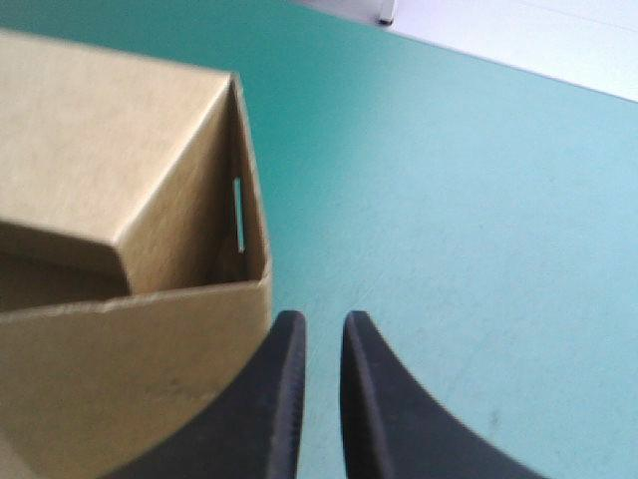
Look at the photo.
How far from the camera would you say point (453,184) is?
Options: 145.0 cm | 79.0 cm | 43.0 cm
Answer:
43.0 cm
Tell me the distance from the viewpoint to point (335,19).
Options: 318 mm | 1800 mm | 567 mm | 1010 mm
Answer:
567 mm
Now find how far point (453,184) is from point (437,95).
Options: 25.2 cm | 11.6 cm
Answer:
11.6 cm
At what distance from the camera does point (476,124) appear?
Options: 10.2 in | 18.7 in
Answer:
18.7 in
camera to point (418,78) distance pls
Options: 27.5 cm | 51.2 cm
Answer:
51.2 cm
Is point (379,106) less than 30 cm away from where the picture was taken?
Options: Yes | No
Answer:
No
